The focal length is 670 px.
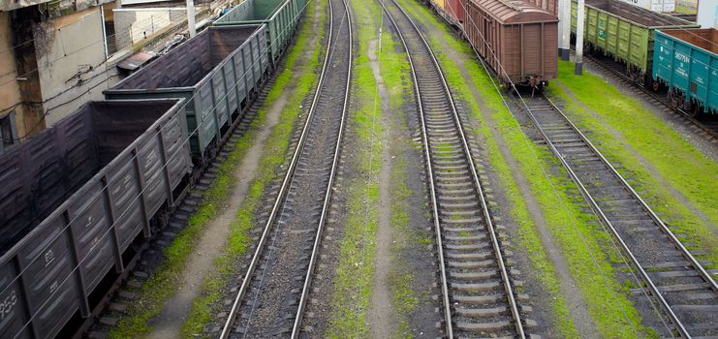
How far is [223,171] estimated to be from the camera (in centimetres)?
1764

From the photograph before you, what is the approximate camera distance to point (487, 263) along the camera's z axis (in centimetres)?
1236

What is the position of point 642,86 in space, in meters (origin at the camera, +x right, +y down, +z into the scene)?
(10.11, -2.95, 24.02)

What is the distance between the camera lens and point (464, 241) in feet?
43.7

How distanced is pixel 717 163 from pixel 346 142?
974 centimetres

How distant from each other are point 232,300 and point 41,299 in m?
3.42

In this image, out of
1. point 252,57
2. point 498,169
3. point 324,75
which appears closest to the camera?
point 498,169

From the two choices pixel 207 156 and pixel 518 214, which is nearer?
pixel 518 214

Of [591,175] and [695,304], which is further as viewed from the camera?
[591,175]

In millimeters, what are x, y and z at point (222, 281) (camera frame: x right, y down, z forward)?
(-2516, 2061, 12422)

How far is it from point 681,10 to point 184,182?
121ft

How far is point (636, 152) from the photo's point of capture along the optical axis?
17922 millimetres

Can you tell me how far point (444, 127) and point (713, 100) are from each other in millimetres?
7415

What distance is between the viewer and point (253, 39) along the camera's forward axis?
22.9m

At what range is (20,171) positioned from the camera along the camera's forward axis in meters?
11.6

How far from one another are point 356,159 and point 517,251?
6.36 metres

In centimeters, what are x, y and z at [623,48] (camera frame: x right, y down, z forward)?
(1001, -457, 2553)

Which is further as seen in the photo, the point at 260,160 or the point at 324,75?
the point at 324,75

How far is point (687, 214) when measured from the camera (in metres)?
14.3

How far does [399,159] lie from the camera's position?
1808cm

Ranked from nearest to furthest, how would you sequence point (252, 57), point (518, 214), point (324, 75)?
point (518, 214), point (252, 57), point (324, 75)

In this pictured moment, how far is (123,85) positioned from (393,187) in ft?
22.5

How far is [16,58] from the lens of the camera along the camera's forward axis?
19875 millimetres
